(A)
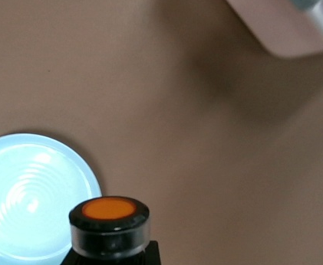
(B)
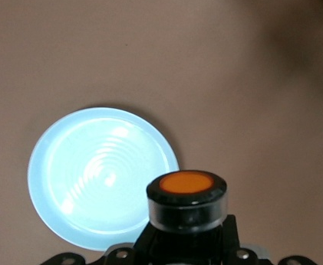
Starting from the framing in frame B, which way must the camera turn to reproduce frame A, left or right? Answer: Right
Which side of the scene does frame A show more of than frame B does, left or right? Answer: Right
